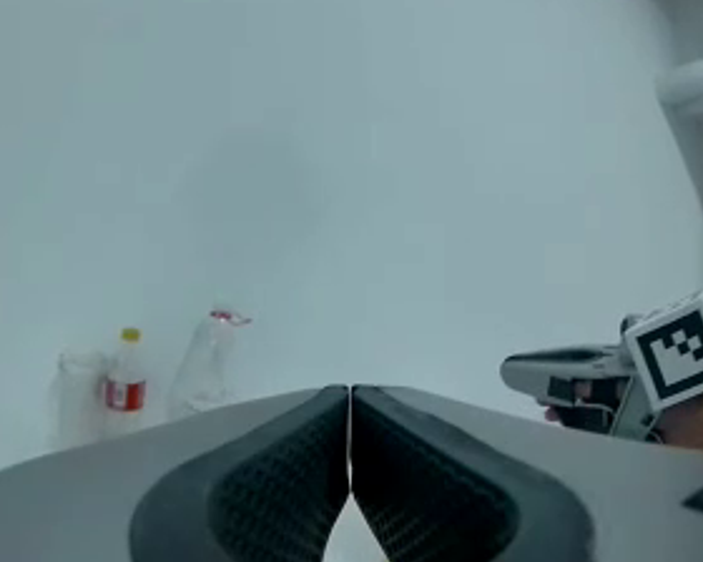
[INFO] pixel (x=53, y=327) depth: 55 centimetres
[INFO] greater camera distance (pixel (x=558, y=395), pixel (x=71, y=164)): Pixel (x=71, y=164)
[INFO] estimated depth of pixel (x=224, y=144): 65 centimetres
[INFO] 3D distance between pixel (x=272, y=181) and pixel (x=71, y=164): 37 centimetres
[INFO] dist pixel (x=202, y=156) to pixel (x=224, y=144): 5 centimetres
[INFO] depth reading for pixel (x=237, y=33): 63 centimetres
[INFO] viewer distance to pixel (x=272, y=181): 69 centimetres
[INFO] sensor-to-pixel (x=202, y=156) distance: 64 centimetres
